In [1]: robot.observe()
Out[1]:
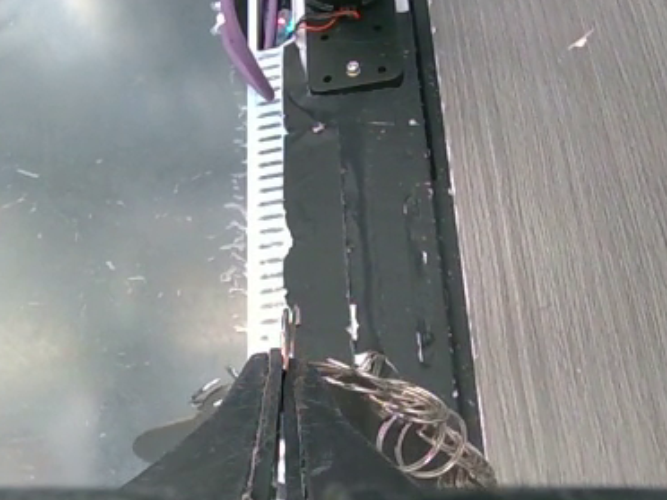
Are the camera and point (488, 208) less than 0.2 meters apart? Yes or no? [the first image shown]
no
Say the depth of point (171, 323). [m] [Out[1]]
~0.463 meters
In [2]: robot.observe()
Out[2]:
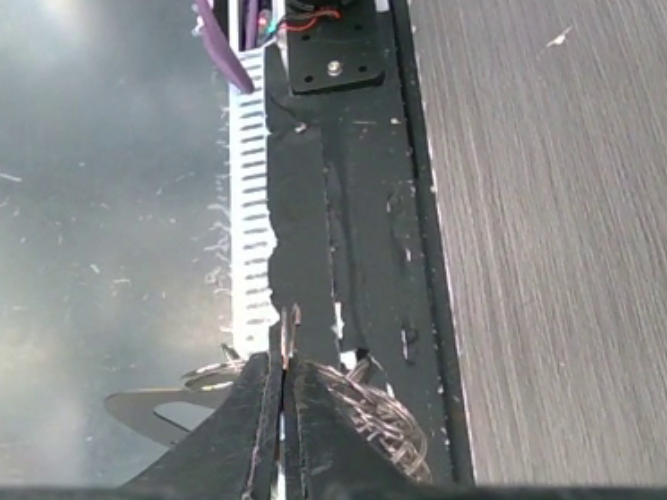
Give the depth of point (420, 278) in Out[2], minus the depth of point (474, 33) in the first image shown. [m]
-0.078 meters
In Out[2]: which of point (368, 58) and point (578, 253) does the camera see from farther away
point (368, 58)
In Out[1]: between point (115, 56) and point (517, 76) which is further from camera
point (115, 56)
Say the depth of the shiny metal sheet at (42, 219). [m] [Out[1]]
~0.523 meters
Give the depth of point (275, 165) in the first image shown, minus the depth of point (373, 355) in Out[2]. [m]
0.076 meters
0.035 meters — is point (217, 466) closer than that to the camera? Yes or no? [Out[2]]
no
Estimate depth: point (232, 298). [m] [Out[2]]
~0.461 meters
